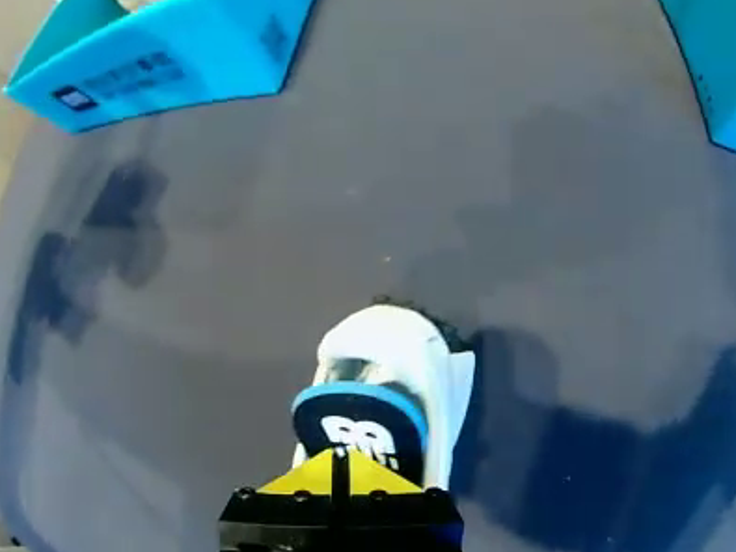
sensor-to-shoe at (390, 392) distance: 132 millimetres
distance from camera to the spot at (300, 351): 282 millimetres
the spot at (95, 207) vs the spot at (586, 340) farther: The spot at (95, 207)
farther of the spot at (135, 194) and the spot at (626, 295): The spot at (135, 194)
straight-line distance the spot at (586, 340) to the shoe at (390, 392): 179 millimetres
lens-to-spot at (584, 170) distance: 264 millimetres
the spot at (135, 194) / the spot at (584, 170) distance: 425 millimetres
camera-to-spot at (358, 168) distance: 304 millimetres
